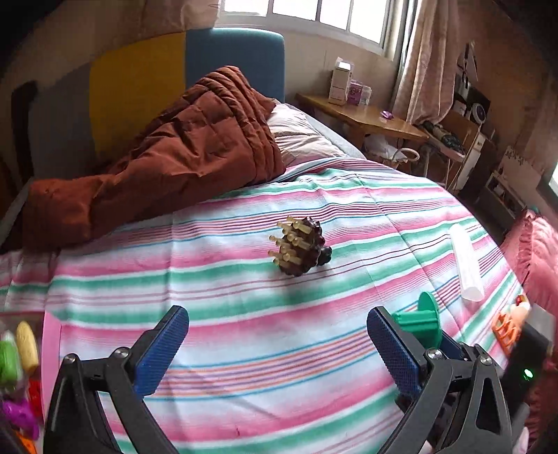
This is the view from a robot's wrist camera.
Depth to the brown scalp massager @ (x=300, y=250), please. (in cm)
Roughly 20.7 centimeters.
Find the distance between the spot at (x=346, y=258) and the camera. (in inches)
The spot at (x=346, y=258) sits about 10.0 inches away.
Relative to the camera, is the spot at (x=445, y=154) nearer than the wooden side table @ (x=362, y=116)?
no
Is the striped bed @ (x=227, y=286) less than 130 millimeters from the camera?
no
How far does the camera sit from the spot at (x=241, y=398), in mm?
Close to 145 millimeters.
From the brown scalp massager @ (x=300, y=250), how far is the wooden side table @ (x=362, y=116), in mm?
They're about 803 millimeters apart.
